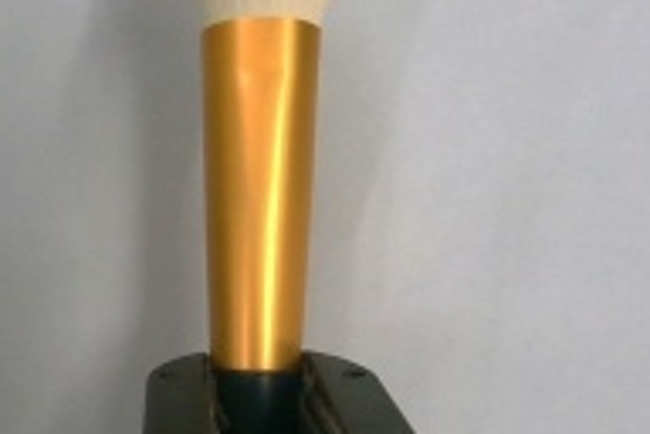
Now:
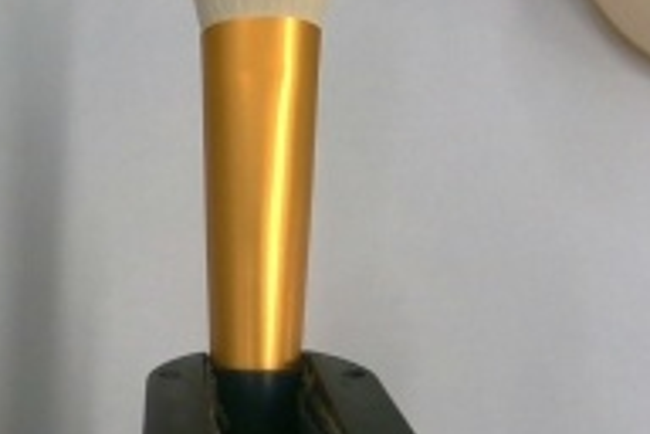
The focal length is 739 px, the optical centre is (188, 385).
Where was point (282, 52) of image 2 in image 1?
moved
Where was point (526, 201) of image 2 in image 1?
out of view
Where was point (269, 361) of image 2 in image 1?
moved
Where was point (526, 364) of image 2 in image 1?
out of view
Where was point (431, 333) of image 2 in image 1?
out of view
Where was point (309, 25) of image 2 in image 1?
moved
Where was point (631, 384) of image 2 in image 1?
out of view
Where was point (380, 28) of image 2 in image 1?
out of view
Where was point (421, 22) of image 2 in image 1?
out of view
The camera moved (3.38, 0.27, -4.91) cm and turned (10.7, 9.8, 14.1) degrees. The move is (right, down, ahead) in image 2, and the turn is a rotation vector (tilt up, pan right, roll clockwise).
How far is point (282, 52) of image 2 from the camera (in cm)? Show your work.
Same point in image 1: it moved, so can't triangulate
Depth ≈ 7.9 cm
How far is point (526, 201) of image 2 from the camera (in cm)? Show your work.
Same point in image 1: out of view, so can't triangulate
Depth ≈ 23.5 cm
